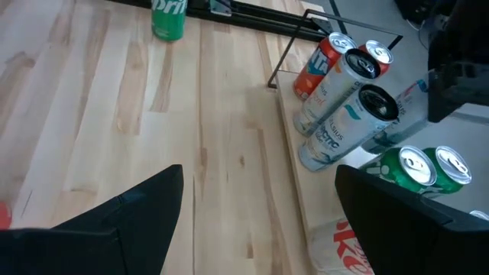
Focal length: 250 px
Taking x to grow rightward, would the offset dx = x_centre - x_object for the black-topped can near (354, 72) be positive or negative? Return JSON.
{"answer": "negative"}
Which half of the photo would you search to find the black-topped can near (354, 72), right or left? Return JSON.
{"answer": "right"}
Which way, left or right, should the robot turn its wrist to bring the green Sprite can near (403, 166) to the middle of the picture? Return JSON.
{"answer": "right"}
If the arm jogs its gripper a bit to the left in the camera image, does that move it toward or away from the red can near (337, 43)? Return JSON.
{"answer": "away from"}
